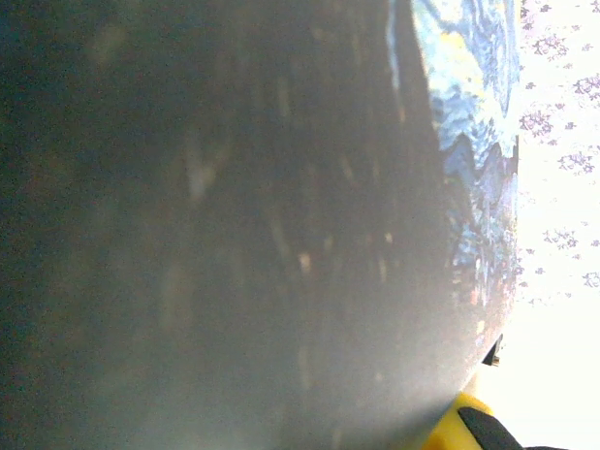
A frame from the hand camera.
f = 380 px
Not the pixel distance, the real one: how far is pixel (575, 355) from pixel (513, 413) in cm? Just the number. 14.2
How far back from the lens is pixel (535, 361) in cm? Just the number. 61.8
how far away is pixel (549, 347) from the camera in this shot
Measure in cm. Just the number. 60.8
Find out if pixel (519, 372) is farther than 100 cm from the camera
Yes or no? No
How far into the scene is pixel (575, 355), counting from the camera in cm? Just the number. 59.4
